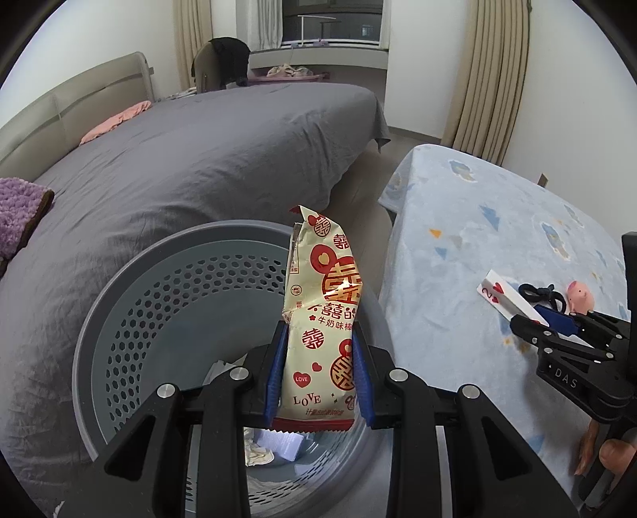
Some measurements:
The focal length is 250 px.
1. What depth would a depth sensor at the camera report for pixel (233, 321)? Round it. Tell me briefly.
That's 0.31 m.
2. Which is closer to the camera if you compare the grey cover at (199, 159) and the cream snack wrapper at (323, 319)? Tell me briefly.
The nearer one is the cream snack wrapper.
3. I want to know how far the round grey perforated waste basket at (131, 319) is from the camera. Round it. Tell me briefly.
About 0.20 m from the camera.
4. Which one is more distant from the lens: pixel (316, 65) or pixel (235, 336)? Tell me briefly.
Pixel (316, 65) sits farther back.
5. Pixel (111, 308) and pixel (414, 167): which one is nearer to the camera? Tell me briefly.
The nearer one is pixel (111, 308).
6. Checking: how far is pixel (293, 313) from my camera right now? Round it. Tell me briefly.
Depth: 0.12 m.
7. How far away from the viewer does pixel (410, 322) sit? Round it. Tell me briefly.
Estimated at 0.17 m.
